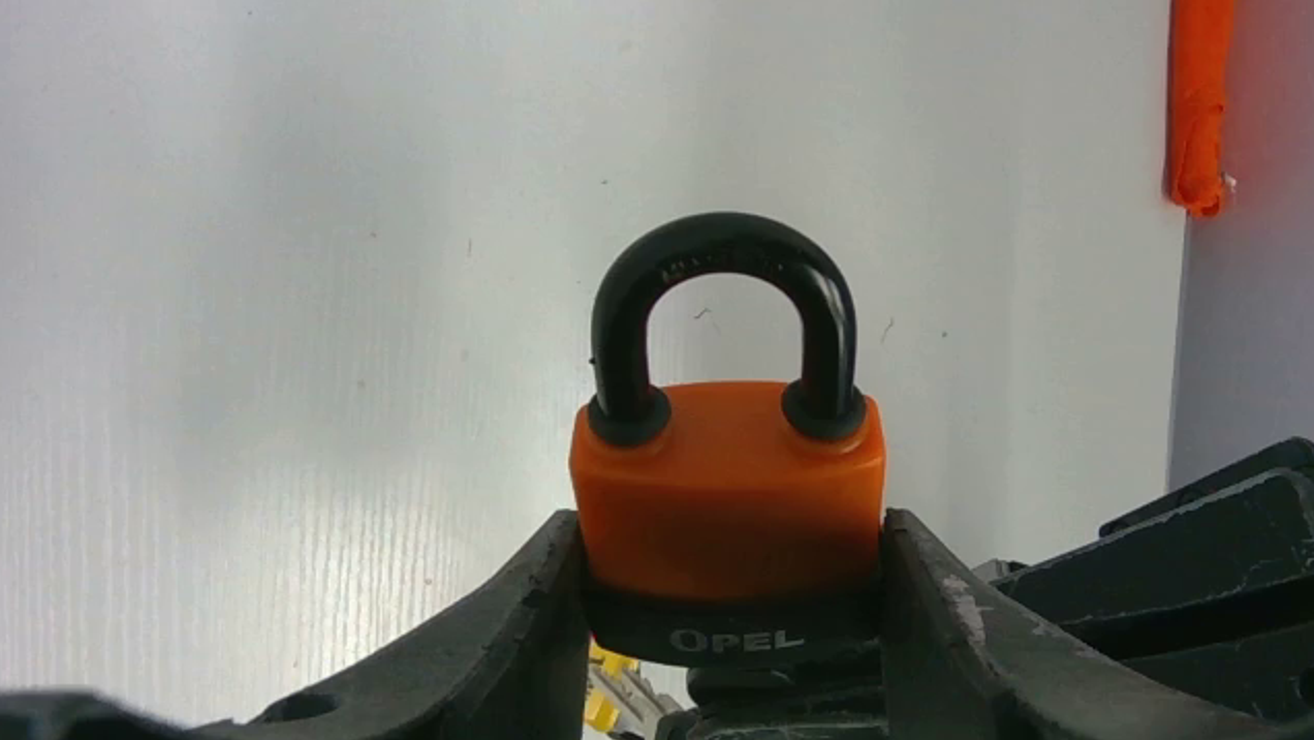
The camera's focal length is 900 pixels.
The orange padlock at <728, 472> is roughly 4.2 cm across.
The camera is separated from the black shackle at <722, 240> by 10.0 cm.
